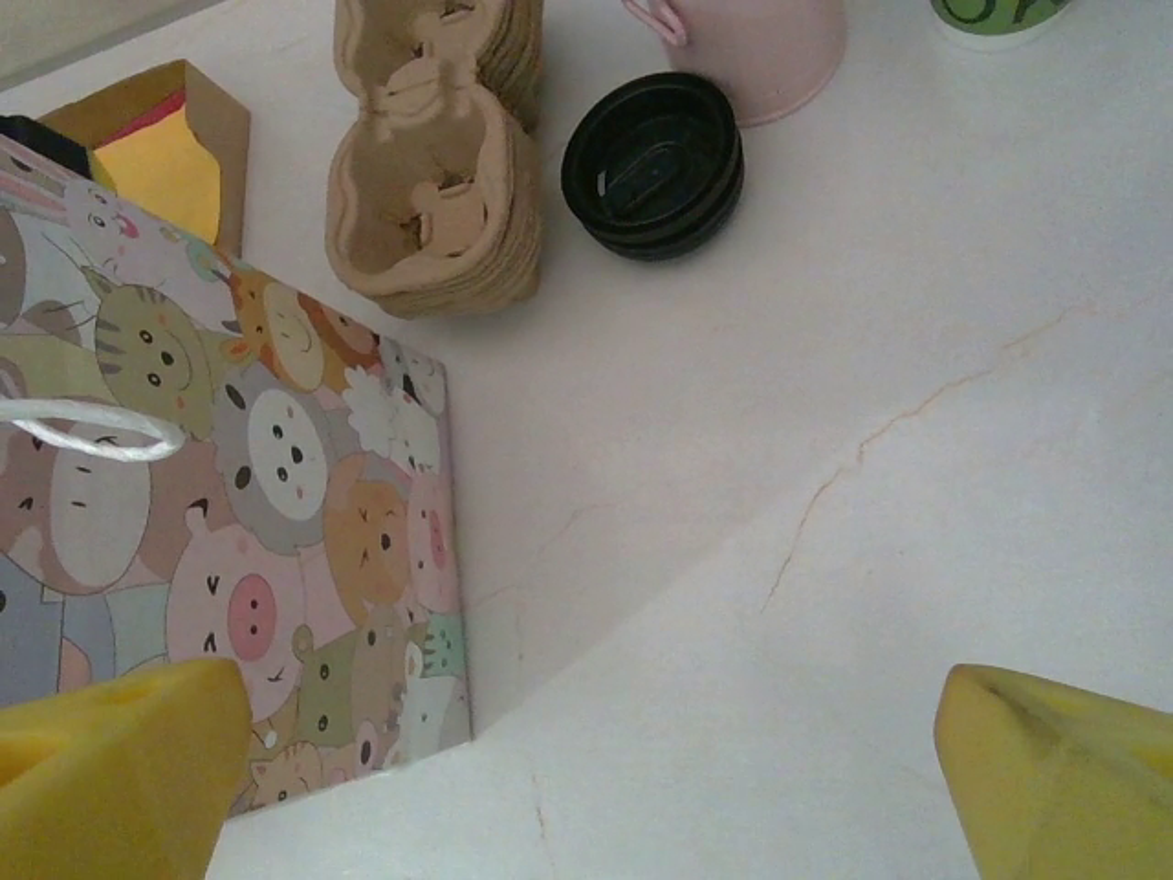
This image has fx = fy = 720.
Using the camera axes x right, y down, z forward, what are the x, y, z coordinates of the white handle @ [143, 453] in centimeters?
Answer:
-11.8, 0.4, 19.2
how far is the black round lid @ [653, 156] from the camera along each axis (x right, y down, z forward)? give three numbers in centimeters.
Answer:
3.6, -14.6, 36.9
